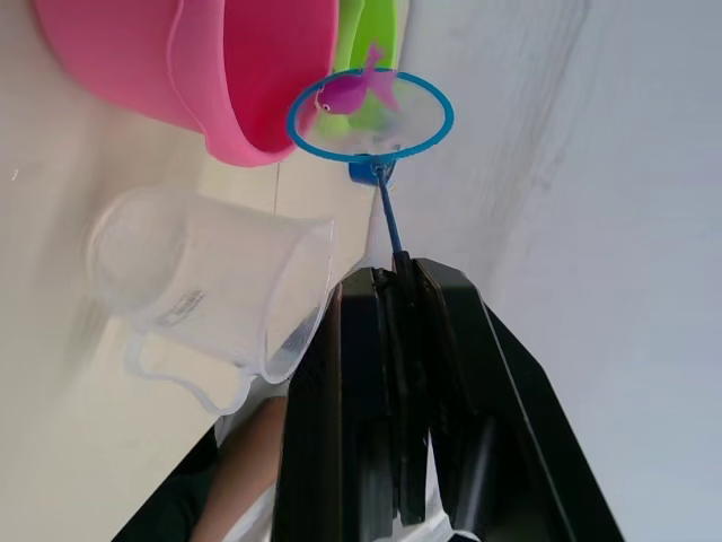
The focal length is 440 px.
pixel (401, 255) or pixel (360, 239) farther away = pixel (360, 239)
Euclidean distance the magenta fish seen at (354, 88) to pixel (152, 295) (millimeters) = 154
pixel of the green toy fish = Not in frame.
